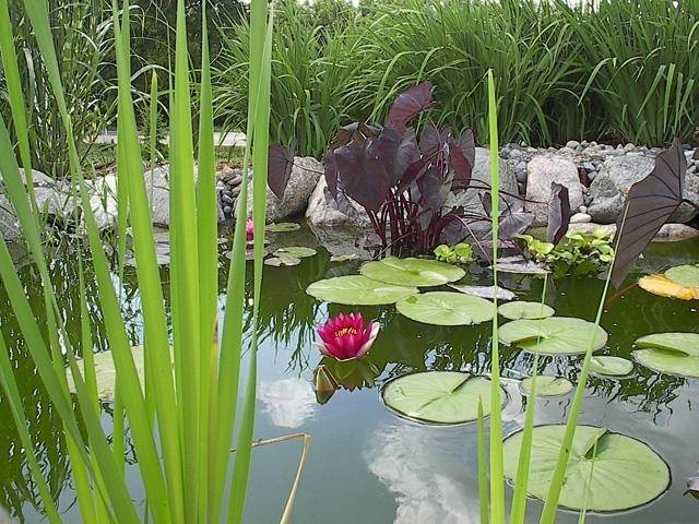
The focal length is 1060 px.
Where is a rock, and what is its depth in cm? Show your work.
Position in the image: (293, 190)
Opposite edges: (267, 218), (320, 163)
Span in the image = sqrt((320 - 267)^2 + (218 - 163)^2) = 76 px
Actual span: about 30.1 cm
Depth = focal length * actual span / span in the image = 1060 * 30.1 / 76 = 419.8 cm
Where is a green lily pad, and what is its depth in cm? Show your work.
Position in the image: (585, 481)
Opposite edges: (502, 451), (668, 481)
Span in the image = sqrt((668 - 502)^2 + (481 - 451)^2) = 169 px
Actual span: about 27.9 cm
Depth = focal length * actual span / span in the image = 1060 * 27.9 / 169 = 175.0 cm
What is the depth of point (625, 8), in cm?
454.0
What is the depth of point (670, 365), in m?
2.13
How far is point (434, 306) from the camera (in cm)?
248.6
